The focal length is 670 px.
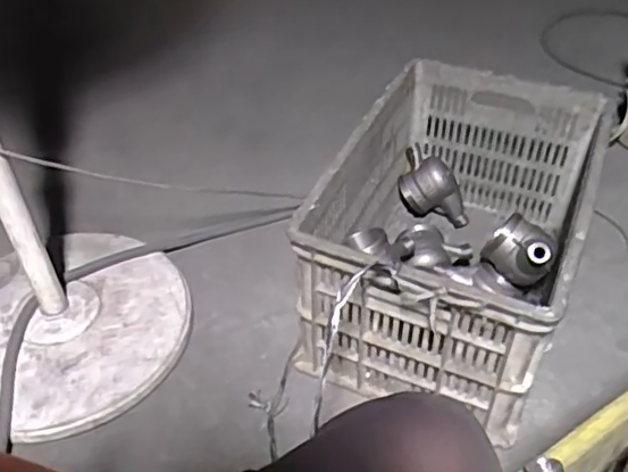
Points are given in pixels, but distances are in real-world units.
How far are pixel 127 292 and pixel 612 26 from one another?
1257 millimetres

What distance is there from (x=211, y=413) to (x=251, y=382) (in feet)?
0.23

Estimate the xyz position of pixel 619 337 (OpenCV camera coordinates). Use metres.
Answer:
(0.430, 0.142, 0.954)

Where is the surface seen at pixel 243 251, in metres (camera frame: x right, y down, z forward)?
(-0.114, 0.026, 1.081)

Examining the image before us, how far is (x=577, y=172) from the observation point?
3.421 feet

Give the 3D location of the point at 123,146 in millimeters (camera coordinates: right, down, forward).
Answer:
(-393, -185, 1362)

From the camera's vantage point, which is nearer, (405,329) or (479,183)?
(405,329)

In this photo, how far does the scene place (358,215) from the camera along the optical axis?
100.6 cm

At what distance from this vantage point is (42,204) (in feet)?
4.08

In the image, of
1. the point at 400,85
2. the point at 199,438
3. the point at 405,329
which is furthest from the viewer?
the point at 400,85

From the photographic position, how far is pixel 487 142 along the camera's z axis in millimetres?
1084

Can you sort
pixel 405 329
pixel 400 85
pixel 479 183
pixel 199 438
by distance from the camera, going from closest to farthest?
pixel 405 329 < pixel 199 438 < pixel 400 85 < pixel 479 183

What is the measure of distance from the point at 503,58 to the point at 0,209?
1301 millimetres

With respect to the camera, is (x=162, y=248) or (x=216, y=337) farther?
(x=162, y=248)

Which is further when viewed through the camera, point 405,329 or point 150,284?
point 150,284

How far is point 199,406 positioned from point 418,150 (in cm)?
55.2

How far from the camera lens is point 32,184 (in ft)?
3.95

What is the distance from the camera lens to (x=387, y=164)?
1.08 meters

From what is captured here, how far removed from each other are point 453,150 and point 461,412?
0.77 m

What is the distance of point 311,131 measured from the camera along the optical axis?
57.40 inches

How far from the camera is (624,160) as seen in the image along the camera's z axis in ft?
4.14

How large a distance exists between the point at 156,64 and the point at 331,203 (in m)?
0.89

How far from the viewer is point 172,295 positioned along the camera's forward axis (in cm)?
103.3
